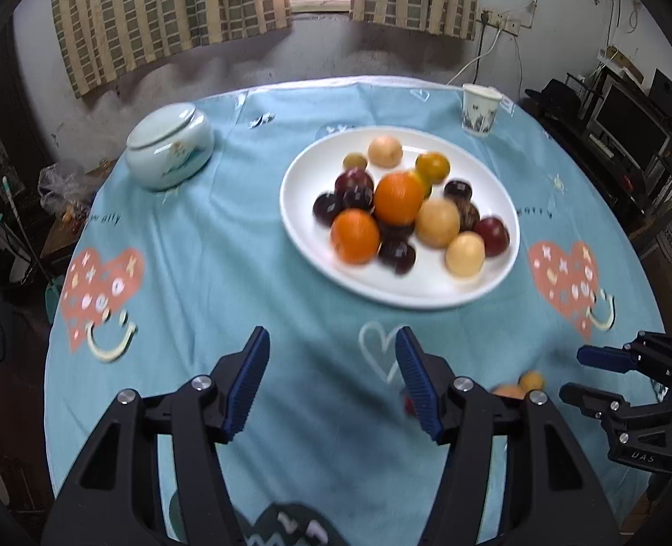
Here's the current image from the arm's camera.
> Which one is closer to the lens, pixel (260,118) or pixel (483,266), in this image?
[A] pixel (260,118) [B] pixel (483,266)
B
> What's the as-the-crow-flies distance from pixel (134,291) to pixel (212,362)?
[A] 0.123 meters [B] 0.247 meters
A
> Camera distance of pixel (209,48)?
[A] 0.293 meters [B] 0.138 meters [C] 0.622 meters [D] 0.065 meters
C
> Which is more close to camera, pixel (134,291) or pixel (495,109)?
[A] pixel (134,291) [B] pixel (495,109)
A
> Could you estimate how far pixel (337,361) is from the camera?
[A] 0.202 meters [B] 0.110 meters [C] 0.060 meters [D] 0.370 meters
A
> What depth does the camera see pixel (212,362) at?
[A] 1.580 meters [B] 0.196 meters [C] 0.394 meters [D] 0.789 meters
B
